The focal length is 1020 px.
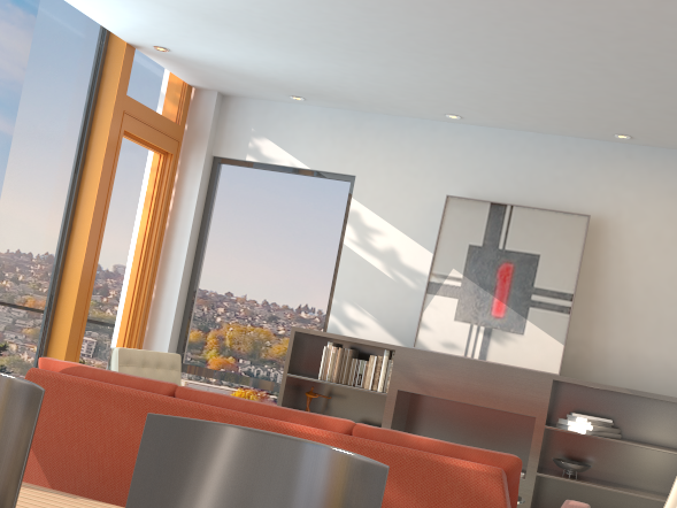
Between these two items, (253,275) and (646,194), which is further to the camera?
(253,275)

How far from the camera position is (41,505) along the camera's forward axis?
3.72 metres

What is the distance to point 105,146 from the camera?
817 centimetres

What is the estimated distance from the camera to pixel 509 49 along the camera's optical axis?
6538mm

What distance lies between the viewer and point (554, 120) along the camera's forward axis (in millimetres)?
8106

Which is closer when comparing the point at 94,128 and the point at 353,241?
the point at 94,128

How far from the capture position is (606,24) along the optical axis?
5745 millimetres

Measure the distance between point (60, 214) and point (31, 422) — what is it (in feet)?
20.7

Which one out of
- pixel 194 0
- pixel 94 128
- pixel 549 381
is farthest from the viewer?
pixel 94 128

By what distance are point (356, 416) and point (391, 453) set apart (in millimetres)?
4916

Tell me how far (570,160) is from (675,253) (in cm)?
115

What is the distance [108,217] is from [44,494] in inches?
191

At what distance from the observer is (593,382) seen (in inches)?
319

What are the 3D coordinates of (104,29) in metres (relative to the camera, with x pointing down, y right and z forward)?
(-1.79, -1.87, 8.24)

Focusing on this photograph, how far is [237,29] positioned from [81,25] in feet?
4.76

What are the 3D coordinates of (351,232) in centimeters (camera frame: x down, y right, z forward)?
(-19, 11, 901)

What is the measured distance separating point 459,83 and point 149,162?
3.02 meters

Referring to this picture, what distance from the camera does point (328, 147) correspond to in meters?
9.18

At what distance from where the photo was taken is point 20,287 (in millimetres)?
7679

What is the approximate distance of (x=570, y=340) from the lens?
8.36m

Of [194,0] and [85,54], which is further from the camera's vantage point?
[85,54]

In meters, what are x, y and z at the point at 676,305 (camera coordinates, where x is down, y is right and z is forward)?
(0.41, 2.72, 8.16)

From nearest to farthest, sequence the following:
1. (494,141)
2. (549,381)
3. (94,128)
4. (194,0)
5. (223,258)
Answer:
(194,0) → (549,381) → (94,128) → (494,141) → (223,258)
